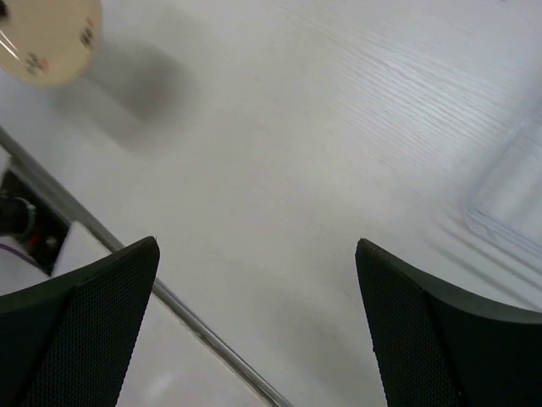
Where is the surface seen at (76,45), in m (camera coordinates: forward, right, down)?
(0.318, -0.189, -0.158)

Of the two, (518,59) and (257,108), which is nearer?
(518,59)

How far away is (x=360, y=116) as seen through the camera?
0.358 meters

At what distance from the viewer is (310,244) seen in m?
0.384

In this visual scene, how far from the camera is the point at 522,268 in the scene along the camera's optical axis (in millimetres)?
305

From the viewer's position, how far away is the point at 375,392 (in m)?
0.361

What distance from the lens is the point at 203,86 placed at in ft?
1.423

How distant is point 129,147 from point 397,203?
0.379 m

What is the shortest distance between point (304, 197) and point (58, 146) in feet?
1.432

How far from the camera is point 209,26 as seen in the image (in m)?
0.427

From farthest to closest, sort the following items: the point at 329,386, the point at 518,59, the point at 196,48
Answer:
the point at 196,48 → the point at 329,386 → the point at 518,59

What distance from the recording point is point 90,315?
9.4 cm

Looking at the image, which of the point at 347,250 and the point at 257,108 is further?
the point at 257,108

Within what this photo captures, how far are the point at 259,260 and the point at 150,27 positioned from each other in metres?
0.360

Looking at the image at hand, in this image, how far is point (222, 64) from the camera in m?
0.422

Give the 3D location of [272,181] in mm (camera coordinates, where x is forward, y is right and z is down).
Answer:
(400, 1, -33)

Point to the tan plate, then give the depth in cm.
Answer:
[47,34], 32.5 cm

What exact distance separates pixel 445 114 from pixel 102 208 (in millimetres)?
482
